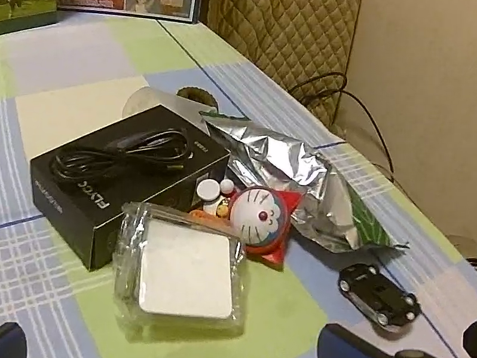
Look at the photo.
Is the red Doraemon toy too big across to fit between gripper fingers set to 2 centimeters? Answer yes or no.

Yes

To end up at the red Doraemon toy, should the black box at [86, 215] be nudged left or right?

right

